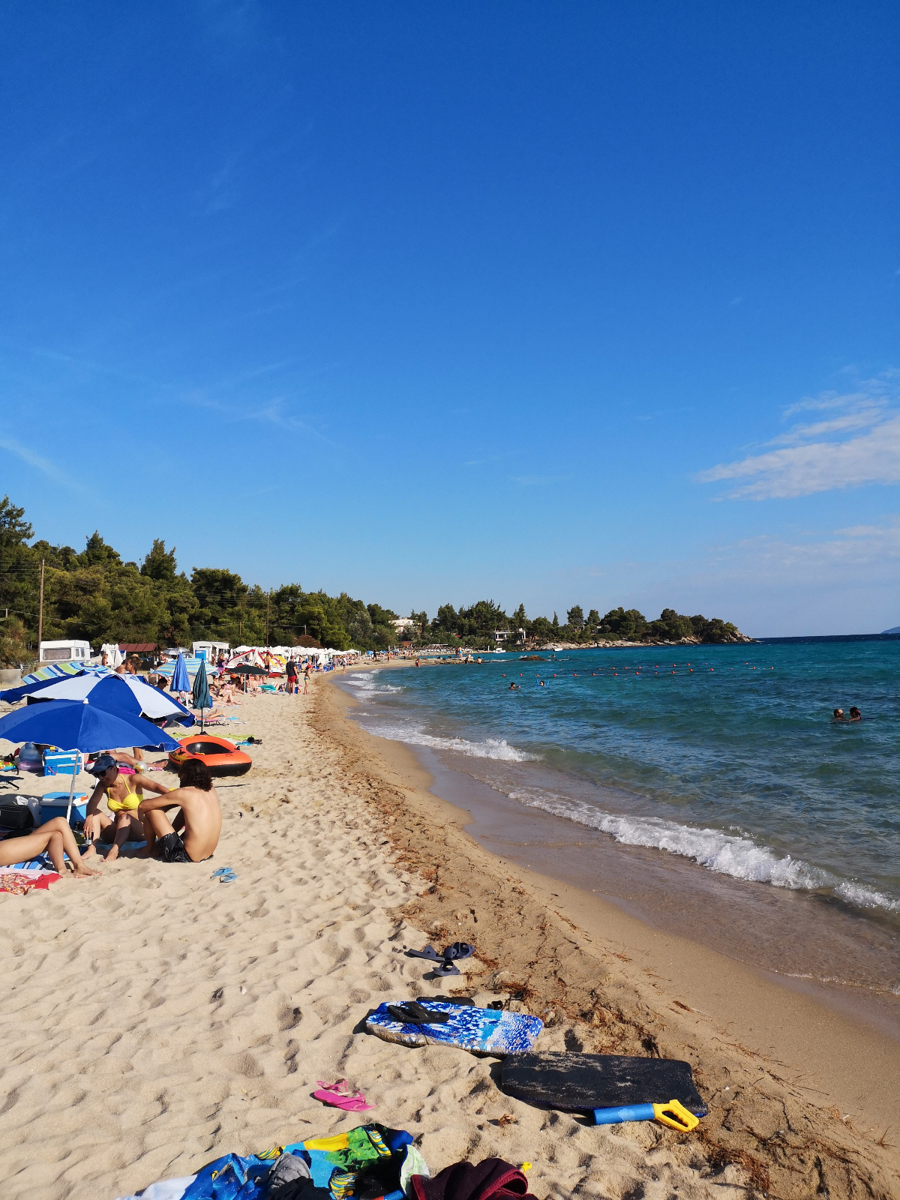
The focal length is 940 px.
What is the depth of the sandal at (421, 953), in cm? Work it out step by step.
Edges: (404, 949), (443, 958)
Physical span ≈ 22.1 cm
Span in pixels = √((443 - 404)² + (958 - 949)²) = 40 px
Distance from the camera = focal length × physical span / span in pixels = 940 × 22.1 / 40 = 519.4 cm
